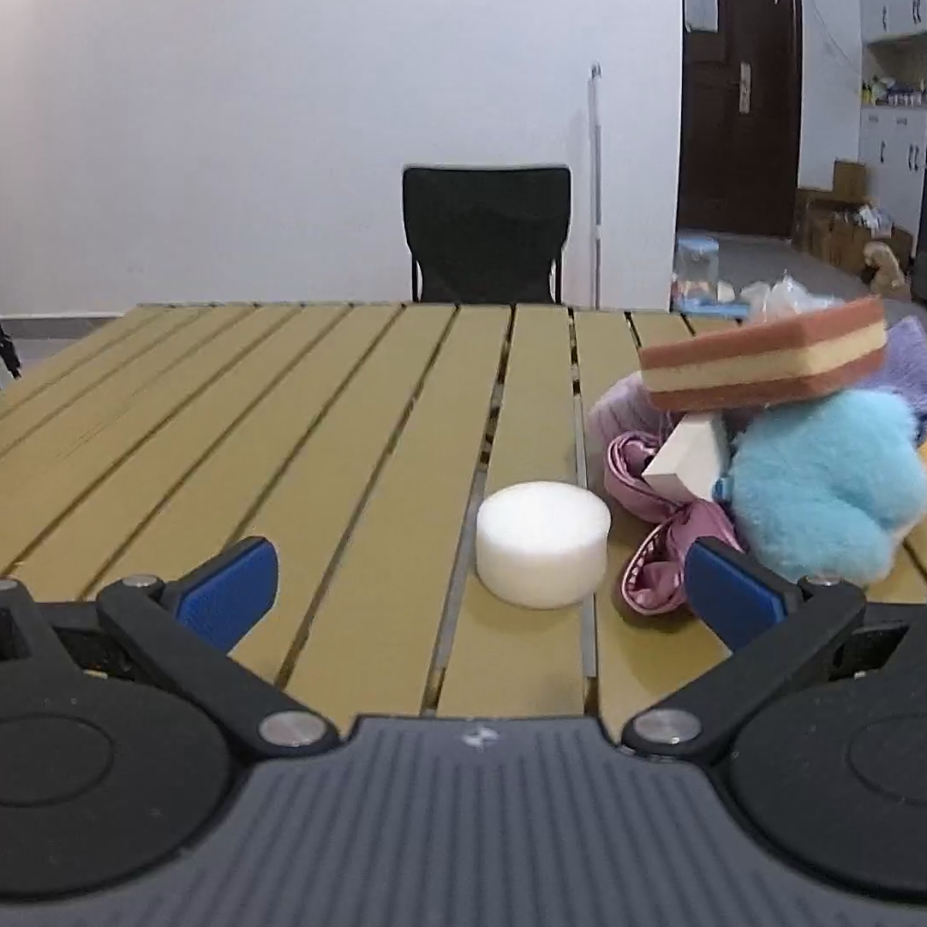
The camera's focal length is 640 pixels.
Operator: Which side is the pink fabric pouch on compared to the fluffy light-blue plush in the image, right or left?
A) left B) right
Robot: A) left
Operator: Is the width of the white round foam puck smaller than 11 centimeters?
A) Yes B) No
Robot: A) Yes
Operator: in the image, relative to the white round foam puck, is the fluffy light-blue plush left or right?
A) right B) left
Robot: A) right
